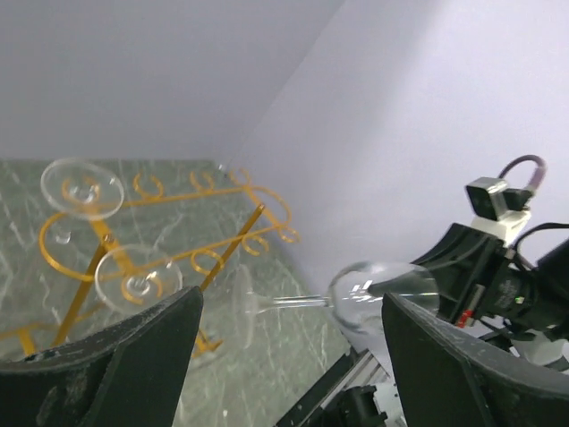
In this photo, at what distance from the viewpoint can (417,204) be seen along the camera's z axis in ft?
2.78

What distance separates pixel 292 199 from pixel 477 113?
0.52 meters

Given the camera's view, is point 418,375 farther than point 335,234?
No

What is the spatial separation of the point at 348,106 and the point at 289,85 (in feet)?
0.62

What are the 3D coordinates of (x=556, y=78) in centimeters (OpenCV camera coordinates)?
(51.8, -25.8, 66.4)

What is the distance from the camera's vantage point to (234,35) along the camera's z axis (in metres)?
0.72

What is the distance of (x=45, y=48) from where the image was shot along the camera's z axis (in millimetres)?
531

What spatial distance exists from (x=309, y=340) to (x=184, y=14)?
704mm

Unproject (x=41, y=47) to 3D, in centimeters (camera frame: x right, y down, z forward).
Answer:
(-37.0, -25.2, 52.8)

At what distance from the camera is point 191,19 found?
0.63 m

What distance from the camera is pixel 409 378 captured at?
0.319 feet

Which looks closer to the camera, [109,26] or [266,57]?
[109,26]

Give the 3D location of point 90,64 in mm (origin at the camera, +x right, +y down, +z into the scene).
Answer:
(-329, -252, 589)

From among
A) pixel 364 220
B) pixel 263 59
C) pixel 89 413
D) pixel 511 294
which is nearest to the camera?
pixel 89 413

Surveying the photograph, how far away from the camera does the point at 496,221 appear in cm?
35.6

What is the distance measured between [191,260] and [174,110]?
0.34 meters

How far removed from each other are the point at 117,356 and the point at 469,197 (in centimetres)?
38.1

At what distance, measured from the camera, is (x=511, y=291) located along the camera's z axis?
1.158 feet

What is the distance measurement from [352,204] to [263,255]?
275 millimetres

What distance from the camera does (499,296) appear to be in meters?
0.35

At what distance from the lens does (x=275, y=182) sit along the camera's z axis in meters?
1.07

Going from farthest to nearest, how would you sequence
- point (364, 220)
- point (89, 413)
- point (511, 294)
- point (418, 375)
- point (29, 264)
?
point (364, 220) → point (29, 264) → point (511, 294) → point (418, 375) → point (89, 413)

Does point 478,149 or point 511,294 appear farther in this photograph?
point 478,149
